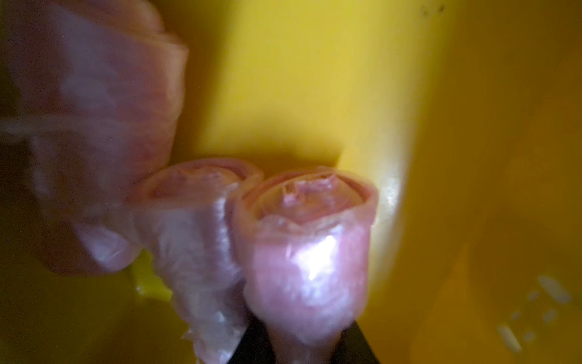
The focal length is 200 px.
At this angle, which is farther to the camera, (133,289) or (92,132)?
(133,289)

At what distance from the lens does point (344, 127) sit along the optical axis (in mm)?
86

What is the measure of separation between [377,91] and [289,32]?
38 mm

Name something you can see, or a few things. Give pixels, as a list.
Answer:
- held pink roll (308,257)

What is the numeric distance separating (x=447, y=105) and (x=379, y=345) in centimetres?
14.9

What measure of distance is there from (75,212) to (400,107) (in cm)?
12.8

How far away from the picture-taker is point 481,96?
0.239 ft

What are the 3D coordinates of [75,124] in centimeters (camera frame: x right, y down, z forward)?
(-7.0, -1.7, 6.3)

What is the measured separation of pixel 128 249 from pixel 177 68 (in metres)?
0.074

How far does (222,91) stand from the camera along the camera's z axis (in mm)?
86

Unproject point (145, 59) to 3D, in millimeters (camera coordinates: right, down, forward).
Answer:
(-48, -37, 64)

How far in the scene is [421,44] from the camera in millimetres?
70

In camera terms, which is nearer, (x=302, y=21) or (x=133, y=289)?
(x=302, y=21)

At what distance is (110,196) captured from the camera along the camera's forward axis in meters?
0.075

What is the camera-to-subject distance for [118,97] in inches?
2.53

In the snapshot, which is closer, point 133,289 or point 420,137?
point 420,137

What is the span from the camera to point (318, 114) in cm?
8.5

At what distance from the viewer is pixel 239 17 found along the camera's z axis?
0.073 meters
